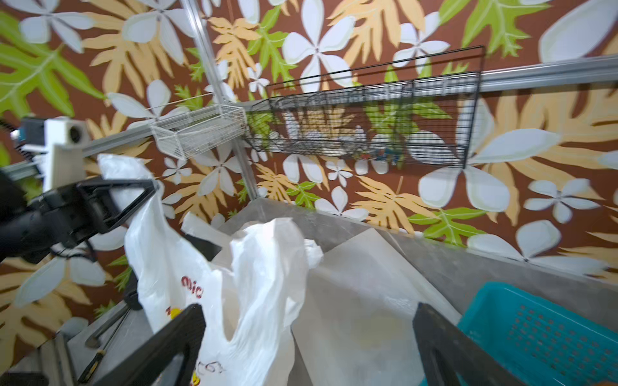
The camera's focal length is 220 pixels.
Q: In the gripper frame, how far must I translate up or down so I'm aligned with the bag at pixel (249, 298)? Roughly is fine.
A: Down by 6 centimetres.
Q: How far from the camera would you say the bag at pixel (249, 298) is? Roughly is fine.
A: 18 centimetres.
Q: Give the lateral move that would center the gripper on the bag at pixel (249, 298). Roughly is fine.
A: Left by 5 centimetres.
